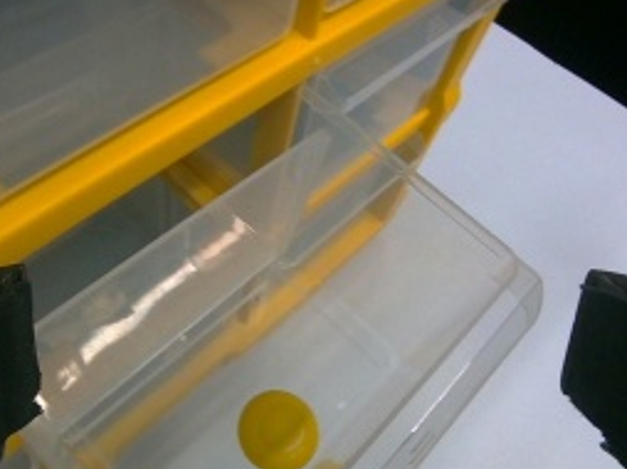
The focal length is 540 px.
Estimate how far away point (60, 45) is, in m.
0.100
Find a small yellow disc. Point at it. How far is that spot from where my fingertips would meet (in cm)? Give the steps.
Where the fingertips would meet: pixel (295, 302), depth ≈ 11.4 cm
Small yellow disc: pixel (277, 420), depth ≈ 18.6 cm
Ahead = object depth − fingertip depth = 18.6 − 11.4 = 7.2 cm
Right of the fingertips ≈ 0.0 cm
Down from the fingertips ≈ 4.6 cm
Total distance = √(ahead² + right² + down²) = √(7.2² + 0.0² + 4.6²) = 8.5 cm
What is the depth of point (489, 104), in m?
0.464
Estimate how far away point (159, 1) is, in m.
0.110
